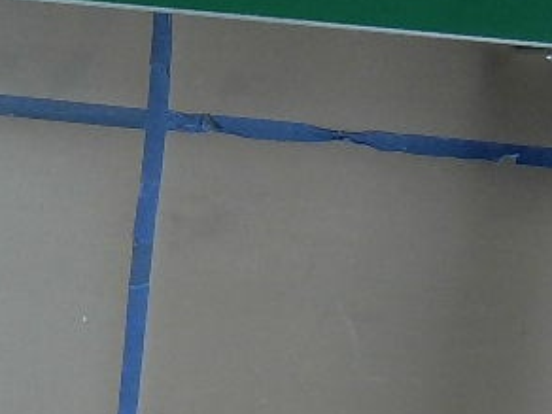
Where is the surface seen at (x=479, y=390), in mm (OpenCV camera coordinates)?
(107, 97, 476)

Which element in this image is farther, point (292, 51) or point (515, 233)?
point (515, 233)

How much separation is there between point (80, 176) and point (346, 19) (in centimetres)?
15.4

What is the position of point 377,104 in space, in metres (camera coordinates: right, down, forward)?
(0.050, -0.051, 0.442)

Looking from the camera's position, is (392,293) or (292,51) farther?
(392,293)

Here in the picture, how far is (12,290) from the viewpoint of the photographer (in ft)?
1.421

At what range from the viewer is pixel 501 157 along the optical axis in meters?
0.455

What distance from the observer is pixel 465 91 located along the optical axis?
44.7 cm

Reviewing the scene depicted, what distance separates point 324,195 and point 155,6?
142 millimetres

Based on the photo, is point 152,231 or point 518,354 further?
point 518,354

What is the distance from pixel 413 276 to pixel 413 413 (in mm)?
74

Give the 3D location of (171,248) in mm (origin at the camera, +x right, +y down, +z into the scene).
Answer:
(-53, 21, 441)

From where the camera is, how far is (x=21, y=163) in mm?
423

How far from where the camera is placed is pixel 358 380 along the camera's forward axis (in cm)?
46.6

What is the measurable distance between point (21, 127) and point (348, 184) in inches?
6.48

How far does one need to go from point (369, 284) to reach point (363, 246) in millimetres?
20

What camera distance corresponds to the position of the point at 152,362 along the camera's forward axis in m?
0.449

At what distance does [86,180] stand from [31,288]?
6.2 cm

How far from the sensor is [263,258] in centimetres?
44.8

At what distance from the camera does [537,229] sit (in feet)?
1.526

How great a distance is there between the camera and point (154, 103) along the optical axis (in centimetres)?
42.7
